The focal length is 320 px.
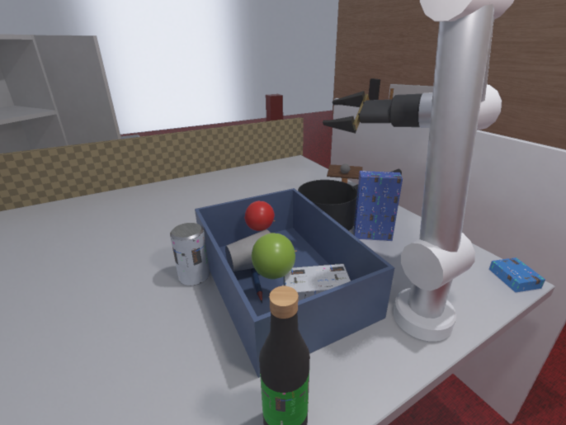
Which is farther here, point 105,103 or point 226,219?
point 105,103

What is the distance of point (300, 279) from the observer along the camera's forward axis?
0.59 meters

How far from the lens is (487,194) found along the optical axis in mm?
946

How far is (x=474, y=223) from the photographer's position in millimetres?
1005

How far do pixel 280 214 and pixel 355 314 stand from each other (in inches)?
14.73

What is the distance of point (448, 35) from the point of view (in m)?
0.39

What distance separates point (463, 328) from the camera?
582 mm

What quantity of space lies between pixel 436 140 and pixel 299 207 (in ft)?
1.44

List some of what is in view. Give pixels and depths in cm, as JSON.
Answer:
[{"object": "marker", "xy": [257, 284], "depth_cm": 68.1}, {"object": "box", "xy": [377, 205], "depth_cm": 79.5}, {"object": "bottle", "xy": [285, 373], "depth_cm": 35.8}, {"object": "can", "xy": [190, 253], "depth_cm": 66.2}]

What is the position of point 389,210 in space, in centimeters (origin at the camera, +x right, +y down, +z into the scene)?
(26.9, -0.4, 79.8)

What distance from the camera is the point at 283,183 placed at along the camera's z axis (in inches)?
46.63

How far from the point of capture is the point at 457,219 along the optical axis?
0.48m

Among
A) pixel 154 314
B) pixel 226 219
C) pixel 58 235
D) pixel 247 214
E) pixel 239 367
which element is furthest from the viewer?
pixel 58 235

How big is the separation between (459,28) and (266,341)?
44.3cm

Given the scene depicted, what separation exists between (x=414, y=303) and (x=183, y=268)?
45.6 cm

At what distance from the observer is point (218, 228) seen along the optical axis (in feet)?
2.62

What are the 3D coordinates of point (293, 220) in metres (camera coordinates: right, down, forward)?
(0.030, 0.023, 0.889)

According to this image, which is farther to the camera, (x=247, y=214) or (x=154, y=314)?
(x=247, y=214)
